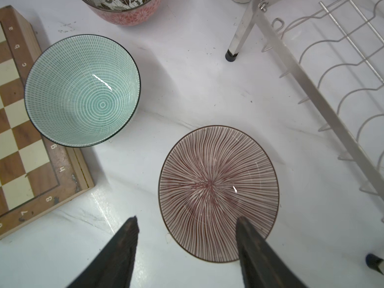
Straight-line distance, gripper fingertips to the checkered wooden board @ (1, 120)? Round it.
Right now, the checkered wooden board @ (1, 120) is 23 cm from the gripper tips.
remaining TCP advance to the pink radial-lined bowl @ (219, 192)? Round it.
Depth-wise, along the approach, the pink radial-lined bowl @ (219, 192) lies in front of the fingers by 9 cm.
Which way to the pink radial-lined bowl @ (219, 192) from the tool tip, left or right?
The pink radial-lined bowl @ (219, 192) is positioned to the gripper's right.
How far forward is the pale green bowl @ (82, 91), measured from the fingertips along where the gripper points? Round it.
Moving straight along its axis, the tool tip reaches the level of the pale green bowl @ (82, 91) after 15 cm.
Compared with the jaws, is the pale green bowl @ (82, 91) on the left or the right?
Relative to my fingers, the pale green bowl @ (82, 91) is on my left.
Up or down, and how much, to bring the fingers in line with the pale green bowl @ (82, 91) in the wrist camera picture? Round it.
In the wrist view, the vertical jog that puts the tool tip in line with the pale green bowl @ (82, 91) is 4 cm up.
